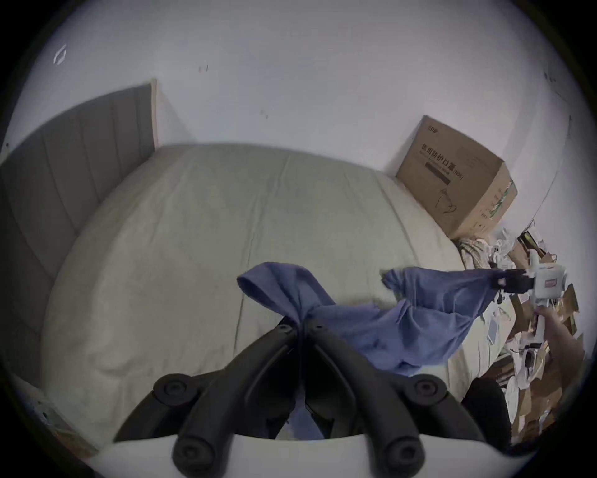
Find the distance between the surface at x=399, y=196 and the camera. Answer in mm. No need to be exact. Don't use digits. Eight hundred fifteen millimetres
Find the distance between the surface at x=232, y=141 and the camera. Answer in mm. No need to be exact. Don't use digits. Seven hundred eighty-eight millimetres
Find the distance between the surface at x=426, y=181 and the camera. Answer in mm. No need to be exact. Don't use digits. Eight hundred twenty-four millimetres
